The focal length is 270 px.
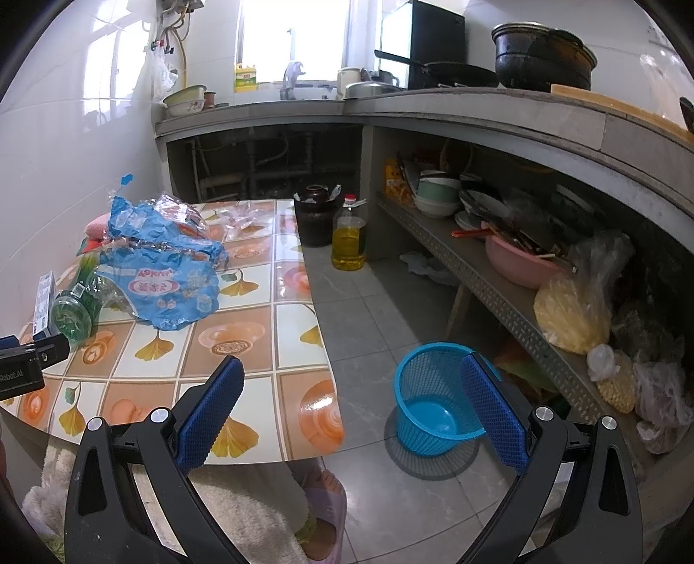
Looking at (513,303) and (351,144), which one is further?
(351,144)

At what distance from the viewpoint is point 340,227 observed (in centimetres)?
120.1

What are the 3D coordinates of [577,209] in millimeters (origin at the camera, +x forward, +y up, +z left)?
(539, 213, -633)

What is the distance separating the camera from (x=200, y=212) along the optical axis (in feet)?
1.875

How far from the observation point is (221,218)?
1.754ft

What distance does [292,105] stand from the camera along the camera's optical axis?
3.308 feet

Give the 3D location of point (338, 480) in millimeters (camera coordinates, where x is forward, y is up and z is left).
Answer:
(494, -449, 38)

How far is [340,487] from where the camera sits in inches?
18.53

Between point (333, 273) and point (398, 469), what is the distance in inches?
35.23

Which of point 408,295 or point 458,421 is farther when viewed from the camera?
point 408,295

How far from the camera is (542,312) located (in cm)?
45.2

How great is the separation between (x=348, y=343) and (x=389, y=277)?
448 mm

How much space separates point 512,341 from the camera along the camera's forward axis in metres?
0.716

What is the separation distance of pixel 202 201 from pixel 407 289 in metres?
1.423

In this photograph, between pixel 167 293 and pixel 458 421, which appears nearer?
pixel 167 293

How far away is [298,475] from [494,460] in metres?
0.509

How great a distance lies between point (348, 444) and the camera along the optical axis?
1.966ft

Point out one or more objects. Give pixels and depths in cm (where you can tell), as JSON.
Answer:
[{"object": "wrapper", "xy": [160, 269], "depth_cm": 27.8}, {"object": "blue mesh basket", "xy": [433, 398]}, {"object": "oil bottle", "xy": [348, 234], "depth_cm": 120.1}, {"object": "counter", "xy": [477, 113], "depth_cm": 38.5}, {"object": "dark jar", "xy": [314, 213], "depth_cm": 132.7}, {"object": "shelf", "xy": [498, 299], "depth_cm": 54.1}]
